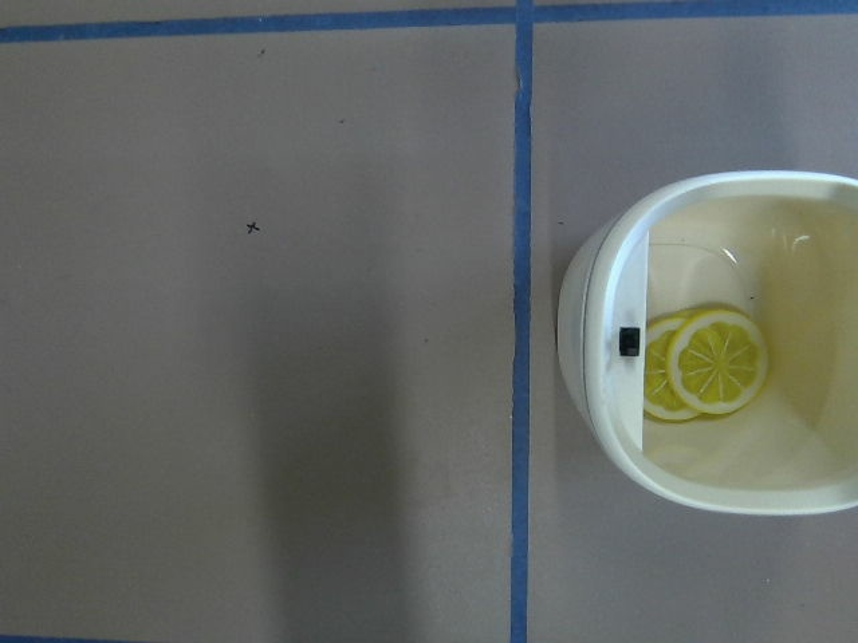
Give your best guess for how wide the lemon at (716, 365) is.
A: 0.116 m B: 0.438 m C: 0.226 m D: 0.060 m
D
Tell me the distance between the camera and the lemon at (716, 365).
A: 0.365 m B: 0.178 m
A
